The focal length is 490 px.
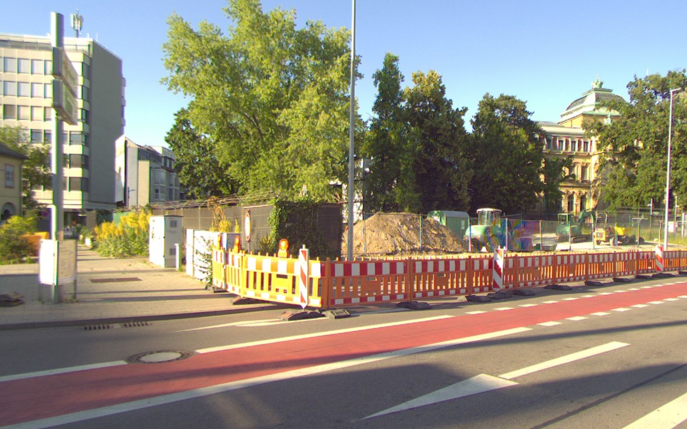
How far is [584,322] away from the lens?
27.4 feet

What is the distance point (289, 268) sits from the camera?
10176mm

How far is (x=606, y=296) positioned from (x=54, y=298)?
12.9 metres

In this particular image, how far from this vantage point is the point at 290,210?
15.8 metres

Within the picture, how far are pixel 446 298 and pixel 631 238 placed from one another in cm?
3587

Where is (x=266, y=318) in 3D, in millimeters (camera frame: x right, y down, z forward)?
(-1433, 1876, 9164)

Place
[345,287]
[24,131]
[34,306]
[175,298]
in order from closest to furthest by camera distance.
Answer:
[34,306], [175,298], [345,287], [24,131]

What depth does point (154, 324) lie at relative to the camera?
866cm

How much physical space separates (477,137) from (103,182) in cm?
5782

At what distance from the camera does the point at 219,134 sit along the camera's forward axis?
49737 mm

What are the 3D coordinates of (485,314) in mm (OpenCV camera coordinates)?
(2835, 1912, 9458)

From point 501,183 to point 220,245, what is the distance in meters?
44.2

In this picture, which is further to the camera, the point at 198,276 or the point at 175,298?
the point at 198,276

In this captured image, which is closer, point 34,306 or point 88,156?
point 34,306

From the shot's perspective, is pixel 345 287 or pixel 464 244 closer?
pixel 345 287

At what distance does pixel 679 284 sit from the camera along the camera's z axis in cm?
1521

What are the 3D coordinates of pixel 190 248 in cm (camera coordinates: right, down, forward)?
(-471, 101, 1545)

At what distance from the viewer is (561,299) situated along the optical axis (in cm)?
1169

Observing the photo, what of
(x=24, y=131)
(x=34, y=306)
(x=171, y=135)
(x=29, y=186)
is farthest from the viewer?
(x=24, y=131)

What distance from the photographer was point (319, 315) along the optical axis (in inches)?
371

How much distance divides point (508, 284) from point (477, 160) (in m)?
40.7

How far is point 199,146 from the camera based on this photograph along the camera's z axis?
47683 millimetres

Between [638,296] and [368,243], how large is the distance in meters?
12.9
